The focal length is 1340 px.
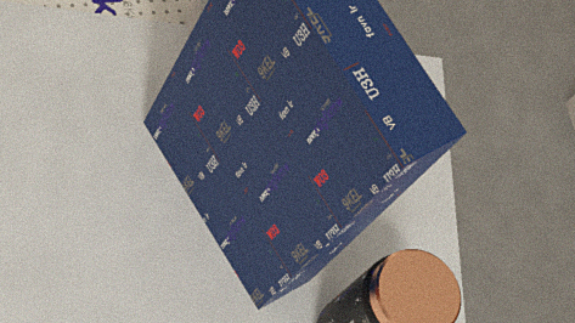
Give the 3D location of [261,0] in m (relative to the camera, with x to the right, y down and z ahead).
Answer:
(-0.016, -0.100, 0.832)

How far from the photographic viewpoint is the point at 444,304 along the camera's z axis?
0.94 metres

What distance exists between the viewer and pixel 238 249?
1012 millimetres

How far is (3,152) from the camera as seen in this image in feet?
3.32

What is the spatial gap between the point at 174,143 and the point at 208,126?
0.225 ft

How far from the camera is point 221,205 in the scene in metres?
1.00

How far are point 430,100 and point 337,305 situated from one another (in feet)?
0.80

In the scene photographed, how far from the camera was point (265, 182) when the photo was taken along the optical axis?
0.93 metres

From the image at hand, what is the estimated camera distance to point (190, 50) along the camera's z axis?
94.0cm

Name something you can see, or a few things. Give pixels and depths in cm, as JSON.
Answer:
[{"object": "jar", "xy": [388, 316], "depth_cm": 92.2}, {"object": "box", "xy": [296, 107], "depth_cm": 85.2}]

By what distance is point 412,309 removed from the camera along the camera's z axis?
92.9 cm

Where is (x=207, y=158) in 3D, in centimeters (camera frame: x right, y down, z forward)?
(-5.9, -0.2, 99.1)

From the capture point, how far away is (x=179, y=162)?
1.03 m

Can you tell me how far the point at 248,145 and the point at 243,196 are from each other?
0.05m
